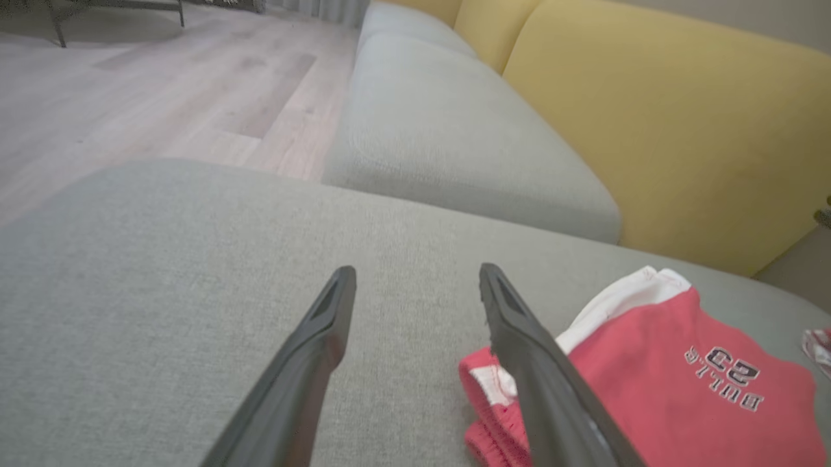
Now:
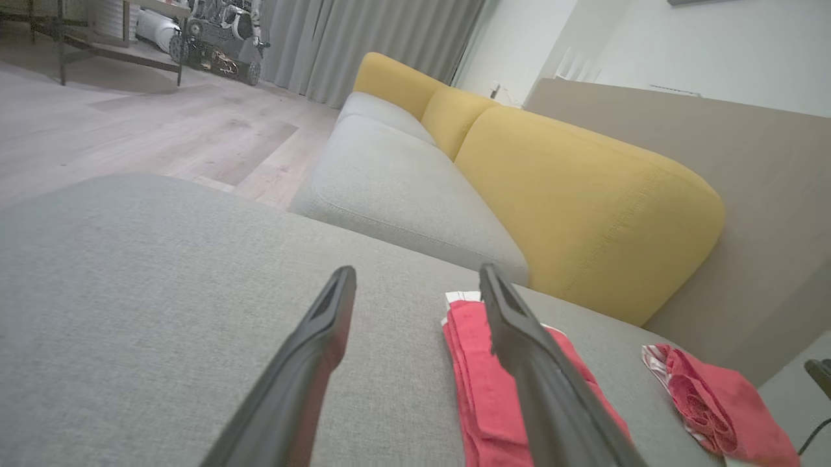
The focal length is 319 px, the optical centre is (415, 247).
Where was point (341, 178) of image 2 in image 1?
[383, 123]
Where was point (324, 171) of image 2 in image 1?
[360, 117]
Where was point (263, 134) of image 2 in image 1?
[280, 71]
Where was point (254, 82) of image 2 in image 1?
[261, 8]
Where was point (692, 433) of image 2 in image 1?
out of view
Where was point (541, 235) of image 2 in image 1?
[633, 169]
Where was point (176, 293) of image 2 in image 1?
[199, 382]
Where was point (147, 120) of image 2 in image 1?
[157, 74]
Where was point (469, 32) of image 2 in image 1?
out of view
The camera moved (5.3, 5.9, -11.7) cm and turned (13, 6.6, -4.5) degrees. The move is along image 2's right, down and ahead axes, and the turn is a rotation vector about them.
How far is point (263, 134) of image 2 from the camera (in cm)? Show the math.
In image 1: (280, 71)
Lens distortion: small
With the camera's turn undone = (280, 71) rotated by (-13, -6.6, 4.5) degrees = (261, 139)
Parallax in y = 139 − 134 = 5 px, too small to triangulate
Estimated depth ≈ 179.9 cm
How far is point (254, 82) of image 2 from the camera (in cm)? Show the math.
In image 1: (261, 8)
Lens distortion: too large to triangulate
Estimated depth ≈ 284.3 cm
